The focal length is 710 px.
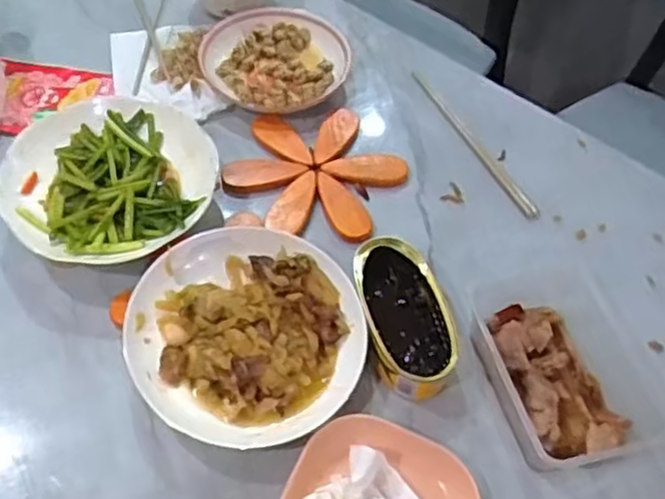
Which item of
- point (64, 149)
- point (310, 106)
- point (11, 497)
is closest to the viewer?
point (11, 497)

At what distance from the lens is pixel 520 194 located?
30.41 inches

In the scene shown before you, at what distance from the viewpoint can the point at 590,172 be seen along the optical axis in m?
0.795

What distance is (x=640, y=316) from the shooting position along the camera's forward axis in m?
0.702

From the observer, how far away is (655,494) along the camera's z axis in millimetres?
598

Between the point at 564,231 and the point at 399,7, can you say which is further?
the point at 399,7

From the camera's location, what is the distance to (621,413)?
639 millimetres

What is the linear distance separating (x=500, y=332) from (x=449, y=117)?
28.6 centimetres

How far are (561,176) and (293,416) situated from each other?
412 mm

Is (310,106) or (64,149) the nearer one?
(64,149)

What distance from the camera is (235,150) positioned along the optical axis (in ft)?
2.553

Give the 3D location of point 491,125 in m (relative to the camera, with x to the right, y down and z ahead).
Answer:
(0.185, -0.144, 0.841)

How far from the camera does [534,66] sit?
5.554 ft

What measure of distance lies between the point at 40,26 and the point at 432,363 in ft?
2.154

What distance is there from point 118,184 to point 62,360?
17.7 cm

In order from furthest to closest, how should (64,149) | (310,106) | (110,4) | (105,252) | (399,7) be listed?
(399,7) > (110,4) > (310,106) > (64,149) > (105,252)

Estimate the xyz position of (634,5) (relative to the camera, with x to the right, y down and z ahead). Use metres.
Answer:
(0.603, -0.489, 1.463)

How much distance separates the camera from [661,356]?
2.228ft

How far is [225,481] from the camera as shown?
0.566m

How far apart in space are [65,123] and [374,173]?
32.4cm

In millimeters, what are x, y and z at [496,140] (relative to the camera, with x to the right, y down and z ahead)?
(187, -125, 829)

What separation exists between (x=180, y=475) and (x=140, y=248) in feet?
0.669

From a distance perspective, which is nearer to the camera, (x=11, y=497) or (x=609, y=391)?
(x=11, y=497)
